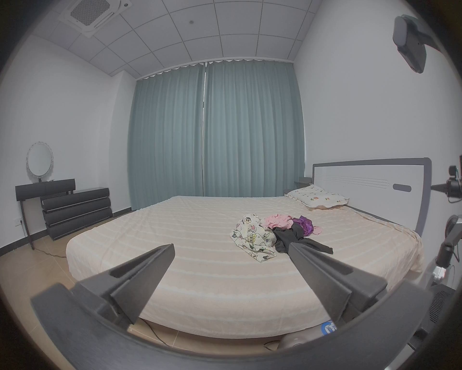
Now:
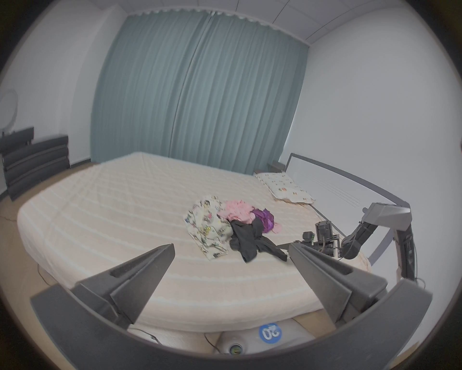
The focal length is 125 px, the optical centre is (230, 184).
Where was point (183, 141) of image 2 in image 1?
[214, 180]
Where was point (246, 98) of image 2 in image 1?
[257, 129]
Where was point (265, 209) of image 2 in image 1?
[301, 216]
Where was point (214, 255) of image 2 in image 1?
[264, 257]
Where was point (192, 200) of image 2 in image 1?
[235, 222]
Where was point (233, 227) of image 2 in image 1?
[275, 233]
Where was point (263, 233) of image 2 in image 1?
[305, 236]
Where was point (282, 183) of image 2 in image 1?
[313, 194]
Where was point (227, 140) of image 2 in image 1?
[252, 170]
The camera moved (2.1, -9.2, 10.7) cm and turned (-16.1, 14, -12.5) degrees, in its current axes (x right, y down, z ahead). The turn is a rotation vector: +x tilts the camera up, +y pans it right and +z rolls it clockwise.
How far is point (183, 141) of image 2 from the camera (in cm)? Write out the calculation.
In image 1: (214, 180)
Lens distortion: small
Without the rotation = (214, 180) rotated by (16.1, -14, 12.5) degrees = (185, 135)
Parallax in y = 135 − 141 = -6 px, too small to triangulate
Estimated depth ≈ 169.9 cm
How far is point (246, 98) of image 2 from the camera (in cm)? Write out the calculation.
In image 1: (257, 129)
Lens distortion: too large to triangulate
Estimated depth ≈ 156.3 cm
